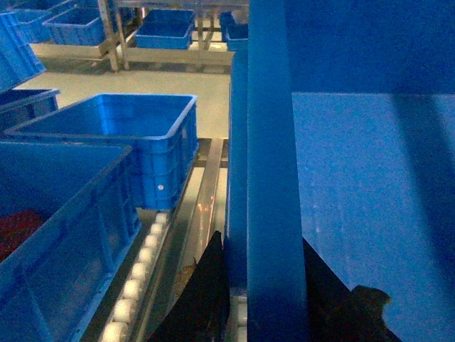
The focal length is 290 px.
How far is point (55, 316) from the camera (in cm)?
31.7
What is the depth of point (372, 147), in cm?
27.1
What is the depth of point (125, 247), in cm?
48.9
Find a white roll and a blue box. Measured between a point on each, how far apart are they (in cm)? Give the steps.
White roll: at (116, 330), depth ~ 37.2 cm
Blue box: at (119, 115), depth ~ 90.0 cm
Gap across the image ~ 44.4 cm
Depth gap = 90.0 - 37.2 = 52.8 cm
Total distance = sqrt(gap across the image**2 + depth gap**2) = sqrt(44.4**2 + 52.8**2) = 69.0 cm
